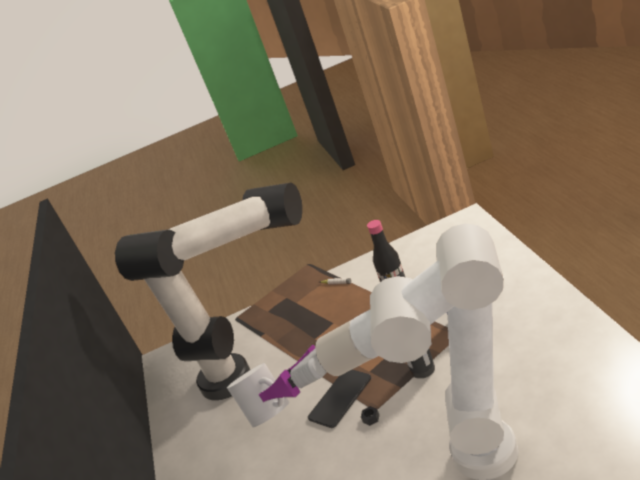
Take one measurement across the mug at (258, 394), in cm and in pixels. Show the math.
Physical size ≈ 8.2 cm
Opposite edges: (245, 374), (272, 416)
Size in the image = √((272 − 245)² + (416 − 374)²) = 50 px
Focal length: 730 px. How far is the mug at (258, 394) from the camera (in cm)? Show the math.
Depth = focal length × physical size ÷ size in the image = 730 × 8.2 ÷ 50 = 119.7 cm
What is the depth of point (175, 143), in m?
5.738
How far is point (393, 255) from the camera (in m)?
1.613
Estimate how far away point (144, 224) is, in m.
4.683
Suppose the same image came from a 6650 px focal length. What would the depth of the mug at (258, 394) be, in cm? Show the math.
Depth = focal length × physical size ÷ size in the image = 6650 × 8.2 ÷ 50 = 1090.6 cm
